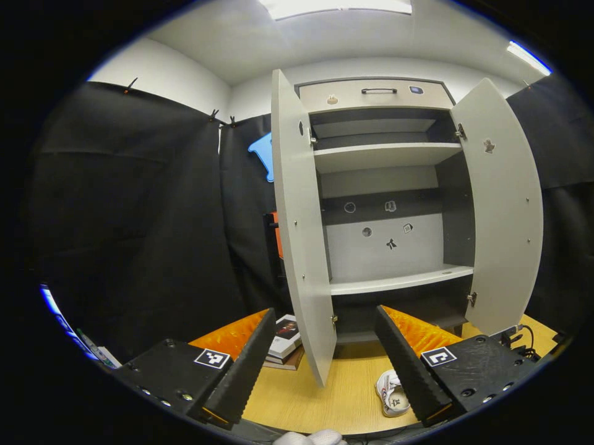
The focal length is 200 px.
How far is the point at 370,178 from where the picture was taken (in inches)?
27.09

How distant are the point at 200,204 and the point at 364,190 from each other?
0.747m

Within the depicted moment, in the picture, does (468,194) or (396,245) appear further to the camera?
(396,245)

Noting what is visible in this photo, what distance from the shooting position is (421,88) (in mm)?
413

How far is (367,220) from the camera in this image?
0.702 m

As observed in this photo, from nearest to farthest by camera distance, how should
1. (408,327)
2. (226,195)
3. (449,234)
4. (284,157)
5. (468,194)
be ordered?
(408,327) < (284,157) < (468,194) < (449,234) < (226,195)

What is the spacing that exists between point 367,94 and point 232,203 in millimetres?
847

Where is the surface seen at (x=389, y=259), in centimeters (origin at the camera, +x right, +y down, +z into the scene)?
(35.3, 16.3, 69.0)

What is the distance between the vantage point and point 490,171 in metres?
0.292

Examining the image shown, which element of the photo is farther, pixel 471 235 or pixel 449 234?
pixel 449 234

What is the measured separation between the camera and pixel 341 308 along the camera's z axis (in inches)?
27.38

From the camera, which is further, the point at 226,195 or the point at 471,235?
the point at 226,195

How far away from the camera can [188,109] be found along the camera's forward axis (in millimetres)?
766

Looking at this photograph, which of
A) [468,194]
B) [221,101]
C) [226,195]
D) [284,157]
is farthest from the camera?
[221,101]

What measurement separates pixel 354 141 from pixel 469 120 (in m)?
0.449

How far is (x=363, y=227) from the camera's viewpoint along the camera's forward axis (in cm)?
70.7

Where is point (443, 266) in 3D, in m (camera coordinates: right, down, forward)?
(0.536, 0.187, 0.571)

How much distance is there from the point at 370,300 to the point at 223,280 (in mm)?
704

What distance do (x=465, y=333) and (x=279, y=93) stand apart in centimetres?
95.1

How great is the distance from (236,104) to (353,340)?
2.096 meters

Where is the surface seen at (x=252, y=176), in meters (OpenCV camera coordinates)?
(-0.250, -0.285, 1.049)

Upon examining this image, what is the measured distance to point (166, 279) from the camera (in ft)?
2.140

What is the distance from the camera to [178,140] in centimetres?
75.2
